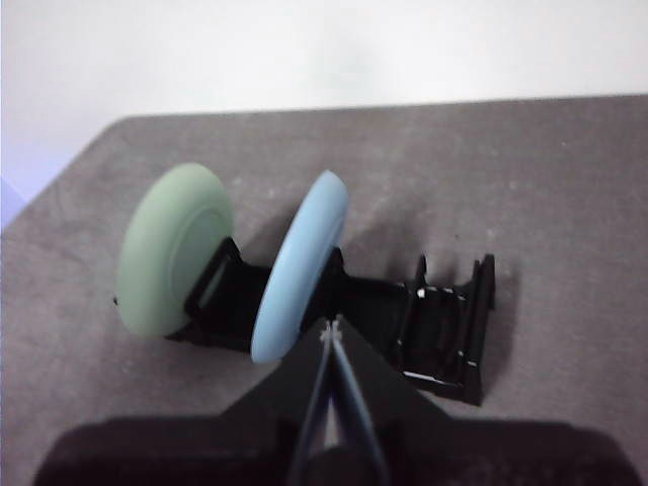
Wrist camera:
* **the spot at 525,106 distance from lens (cm):** 70.0
* **farther from lens, the spot at 206,246 or the spot at 298,290:** spot at 206,246
* **depth reading for the whole rack @ 435,324 (cm):** 48.4
* **Euclidean distance the spot at 2,361 to the spot at 525,106 (cm):** 82.8
* **direct distance the spot at 206,246–the whole rack @ 435,324 (cm):** 26.8
* **farther one between the spot at 2,361 and the spot at 349,115:** spot at 349,115
